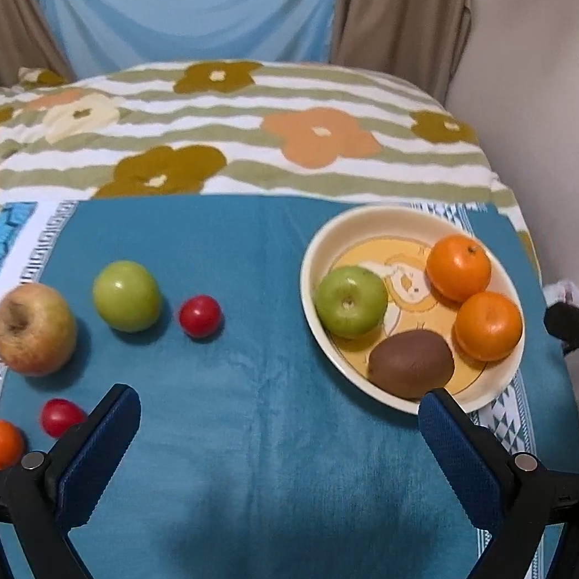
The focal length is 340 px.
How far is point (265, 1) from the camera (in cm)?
101.6
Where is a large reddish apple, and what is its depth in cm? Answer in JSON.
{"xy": [34, 324], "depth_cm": 19.1}
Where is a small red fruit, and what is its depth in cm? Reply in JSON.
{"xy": [201, 311], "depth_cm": 24.3}
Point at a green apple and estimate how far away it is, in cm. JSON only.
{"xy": [349, 296], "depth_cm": 22.6}
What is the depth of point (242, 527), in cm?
18.1
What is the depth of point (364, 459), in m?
0.211
